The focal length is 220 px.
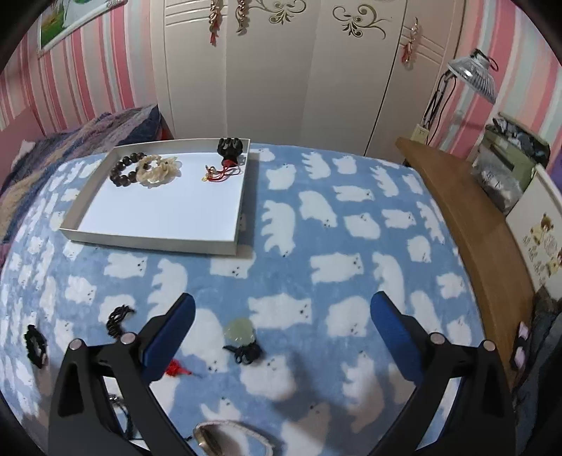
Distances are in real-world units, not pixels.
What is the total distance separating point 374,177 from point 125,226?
47.1 cm

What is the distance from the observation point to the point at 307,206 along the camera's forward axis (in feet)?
1.117

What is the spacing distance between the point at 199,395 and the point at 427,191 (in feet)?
1.853

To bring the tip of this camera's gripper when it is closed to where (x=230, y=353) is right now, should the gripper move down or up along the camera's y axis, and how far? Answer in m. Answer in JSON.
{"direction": "down", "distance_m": 0.098}

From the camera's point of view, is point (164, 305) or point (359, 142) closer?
point (164, 305)

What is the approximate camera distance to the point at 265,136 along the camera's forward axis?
1124 mm

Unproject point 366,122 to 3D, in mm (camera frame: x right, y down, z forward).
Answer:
(465, -592, 1015)

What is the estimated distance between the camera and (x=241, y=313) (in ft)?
0.767

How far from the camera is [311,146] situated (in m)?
1.171

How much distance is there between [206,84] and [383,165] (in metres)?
0.933

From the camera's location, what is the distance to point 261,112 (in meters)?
1.004

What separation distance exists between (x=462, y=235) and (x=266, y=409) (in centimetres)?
48.0

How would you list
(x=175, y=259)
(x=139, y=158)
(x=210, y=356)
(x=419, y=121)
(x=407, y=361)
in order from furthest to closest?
(x=419, y=121) → (x=139, y=158) → (x=175, y=259) → (x=210, y=356) → (x=407, y=361)

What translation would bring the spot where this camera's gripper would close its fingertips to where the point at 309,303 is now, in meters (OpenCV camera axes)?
(0.032, 0.052, 0.120)

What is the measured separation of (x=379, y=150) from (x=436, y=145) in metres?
0.387

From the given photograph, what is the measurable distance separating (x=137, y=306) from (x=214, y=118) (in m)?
1.071

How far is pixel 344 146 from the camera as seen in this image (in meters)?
1.154

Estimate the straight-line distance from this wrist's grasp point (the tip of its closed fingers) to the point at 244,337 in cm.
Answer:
12.3

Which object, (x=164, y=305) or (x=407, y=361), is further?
(x=164, y=305)

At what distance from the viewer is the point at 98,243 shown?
252 mm

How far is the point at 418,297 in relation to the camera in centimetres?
25.9

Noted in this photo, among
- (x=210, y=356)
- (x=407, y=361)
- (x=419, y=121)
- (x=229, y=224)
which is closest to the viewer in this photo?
(x=407, y=361)

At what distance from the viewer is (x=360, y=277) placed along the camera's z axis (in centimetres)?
27.4

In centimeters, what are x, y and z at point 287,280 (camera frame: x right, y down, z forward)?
(0.8, 6.3, 26.5)

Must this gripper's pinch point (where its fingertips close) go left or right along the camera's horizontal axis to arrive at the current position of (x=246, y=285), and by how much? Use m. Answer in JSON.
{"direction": "left", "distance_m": 0.045}

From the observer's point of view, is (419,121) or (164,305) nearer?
(164,305)

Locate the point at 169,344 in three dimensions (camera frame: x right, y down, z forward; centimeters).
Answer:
(-4.7, 4.8, 7.2)
